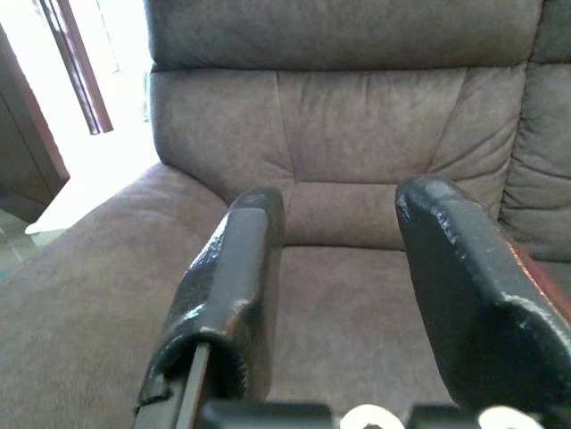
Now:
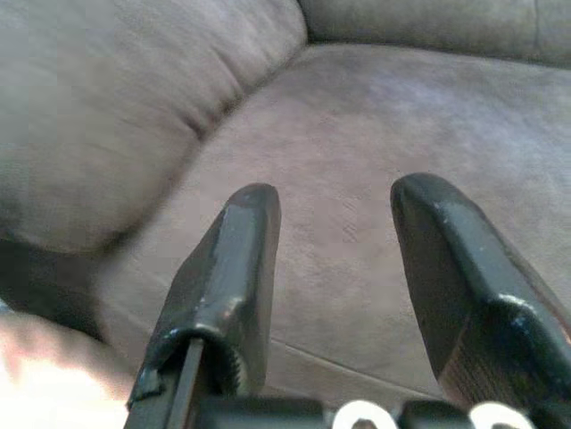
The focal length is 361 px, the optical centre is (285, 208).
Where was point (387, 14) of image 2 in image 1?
[315, 227]
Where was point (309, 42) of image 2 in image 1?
hidden
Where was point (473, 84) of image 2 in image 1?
[378, 316]
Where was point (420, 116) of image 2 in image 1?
[331, 379]
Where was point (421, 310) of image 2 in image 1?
on the gripper
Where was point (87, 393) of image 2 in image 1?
out of view
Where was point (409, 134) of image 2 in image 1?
hidden
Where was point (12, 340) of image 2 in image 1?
out of view
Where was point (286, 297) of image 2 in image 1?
out of view
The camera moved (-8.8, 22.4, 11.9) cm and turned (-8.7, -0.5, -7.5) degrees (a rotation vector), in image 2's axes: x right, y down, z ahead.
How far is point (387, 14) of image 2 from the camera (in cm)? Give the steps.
Match in image 1: (315, 227)
Lens distortion: small
Without the rotation = (315, 227) rotated by (8.7, 0.5, 7.5) degrees = (319, 176)
Parallax in y = 176 - 14 = 162 px
Pixels from centre = 176 - 208 = -32 px
Depth = (focal length * move down - pixels from centre * move ahead) / parallax = (361 * 22.4 - (-32) * 11.9) / 162 = (8086.4 - (-380.8)) / 162 = 8467.2 / 162 = 52.3 cm
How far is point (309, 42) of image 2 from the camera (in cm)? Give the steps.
Match in image 1: hidden, so can't triangulate
Depth by eye: about 57.4 cm
